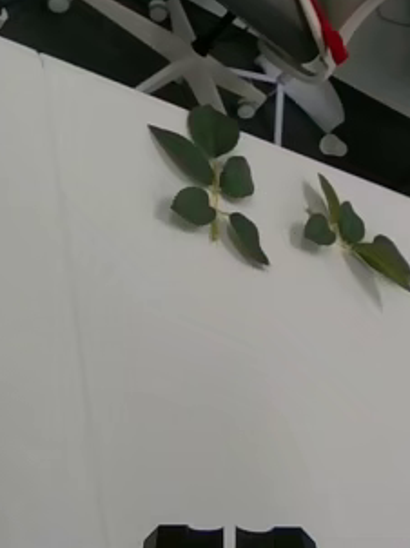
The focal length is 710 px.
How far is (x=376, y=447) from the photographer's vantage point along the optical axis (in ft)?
1.60

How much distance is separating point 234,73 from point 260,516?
1.75 m

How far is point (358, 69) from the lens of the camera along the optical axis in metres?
2.72

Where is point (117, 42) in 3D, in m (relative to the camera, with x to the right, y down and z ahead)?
(-0.239, -0.630, 1.886)

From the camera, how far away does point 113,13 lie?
5.900 ft

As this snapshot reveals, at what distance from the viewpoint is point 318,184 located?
629mm

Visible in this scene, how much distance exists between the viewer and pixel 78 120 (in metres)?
0.46

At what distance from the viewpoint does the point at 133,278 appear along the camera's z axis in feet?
1.38

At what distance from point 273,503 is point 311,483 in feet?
0.12

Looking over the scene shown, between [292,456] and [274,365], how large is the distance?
0.06 meters

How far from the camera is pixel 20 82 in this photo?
44.0 cm

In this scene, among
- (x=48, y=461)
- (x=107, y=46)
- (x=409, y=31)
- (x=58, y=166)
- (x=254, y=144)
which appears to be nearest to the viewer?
(x=48, y=461)

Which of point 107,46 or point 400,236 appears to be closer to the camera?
point 400,236

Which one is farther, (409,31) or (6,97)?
(409,31)

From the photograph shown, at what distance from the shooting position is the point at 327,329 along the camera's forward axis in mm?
522

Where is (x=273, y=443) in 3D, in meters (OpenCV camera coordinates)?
(0.040, 0.097, 0.426)

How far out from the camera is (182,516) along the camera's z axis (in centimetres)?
36.0

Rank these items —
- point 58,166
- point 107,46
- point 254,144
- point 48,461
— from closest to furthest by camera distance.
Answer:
point 48,461 → point 58,166 → point 254,144 → point 107,46

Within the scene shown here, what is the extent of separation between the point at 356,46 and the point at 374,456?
2.39 metres

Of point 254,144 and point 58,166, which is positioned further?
point 254,144

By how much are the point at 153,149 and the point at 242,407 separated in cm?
18.7

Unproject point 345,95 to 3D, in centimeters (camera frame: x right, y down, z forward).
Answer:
(56.1, -71.5, 276.3)

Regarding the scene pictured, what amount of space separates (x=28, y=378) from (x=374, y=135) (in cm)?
257.4
